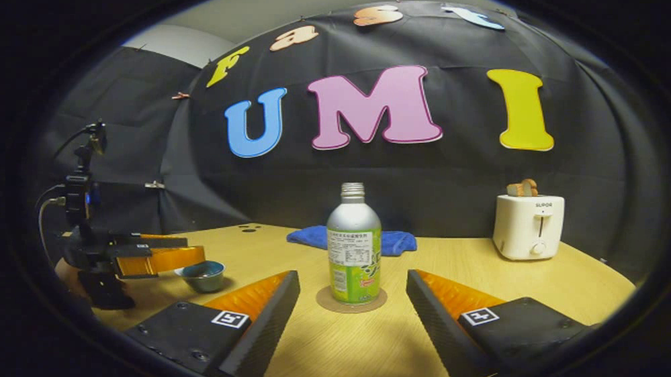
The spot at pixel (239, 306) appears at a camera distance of 0.082 metres.
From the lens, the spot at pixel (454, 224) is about 0.477 metres away.
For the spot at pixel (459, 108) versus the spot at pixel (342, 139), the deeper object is the spot at pixel (342, 139).
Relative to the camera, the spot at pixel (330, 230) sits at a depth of 0.219 metres.
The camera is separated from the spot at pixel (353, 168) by 0.555 metres.
